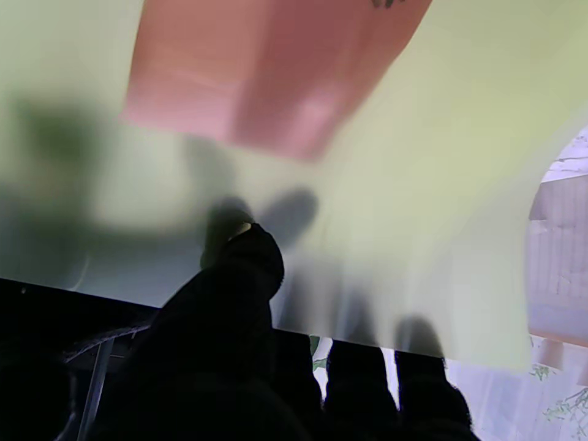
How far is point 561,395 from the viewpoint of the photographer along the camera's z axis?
1.479 feet

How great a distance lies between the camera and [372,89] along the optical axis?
0.383ft

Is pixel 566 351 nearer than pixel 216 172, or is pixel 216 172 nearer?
pixel 216 172

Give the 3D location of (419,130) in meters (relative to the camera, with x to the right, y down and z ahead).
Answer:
(0.046, -0.033, 0.124)

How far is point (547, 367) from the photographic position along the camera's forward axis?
47.9 centimetres

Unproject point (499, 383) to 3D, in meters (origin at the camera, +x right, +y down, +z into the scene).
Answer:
(0.323, 0.256, 0.519)

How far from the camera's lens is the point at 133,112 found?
10.8cm

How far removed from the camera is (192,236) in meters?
0.12

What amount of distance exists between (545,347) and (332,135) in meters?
0.56

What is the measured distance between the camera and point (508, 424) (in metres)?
0.48

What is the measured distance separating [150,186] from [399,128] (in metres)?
0.09

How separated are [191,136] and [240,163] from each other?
0.061 ft

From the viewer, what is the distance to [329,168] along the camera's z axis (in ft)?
0.40

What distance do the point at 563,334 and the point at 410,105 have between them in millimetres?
540

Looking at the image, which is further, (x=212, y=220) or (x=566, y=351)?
(x=566, y=351)

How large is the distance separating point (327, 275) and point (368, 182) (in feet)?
0.12

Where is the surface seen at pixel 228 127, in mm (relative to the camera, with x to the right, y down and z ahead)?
(-22, -31, 115)

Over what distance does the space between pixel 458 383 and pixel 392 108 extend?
0.60 meters

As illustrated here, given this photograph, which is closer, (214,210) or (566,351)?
(214,210)

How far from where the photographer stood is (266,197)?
0.12m

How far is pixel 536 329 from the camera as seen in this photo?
0.51m
